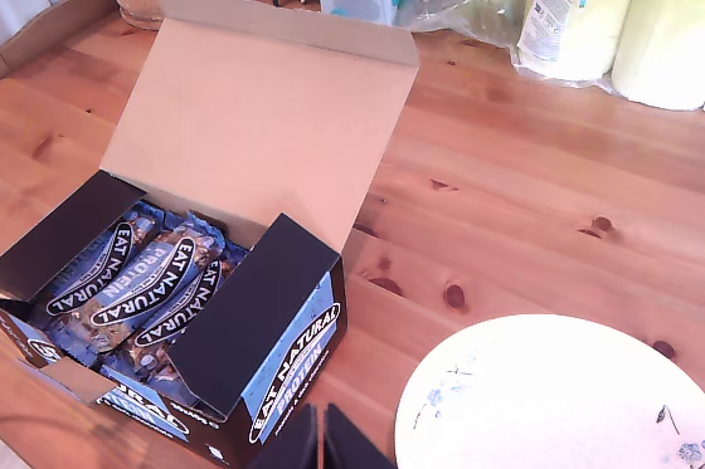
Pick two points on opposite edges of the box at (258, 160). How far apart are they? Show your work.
Real size ≈ 31.0 cm
Opposite edges: (94, 403), (353, 21)
Size in the image = sqrt((353 - 94)^2 + (403 - 21)^2) = 462 px
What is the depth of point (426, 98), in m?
0.648
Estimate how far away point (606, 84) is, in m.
0.622
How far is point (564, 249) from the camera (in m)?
0.487
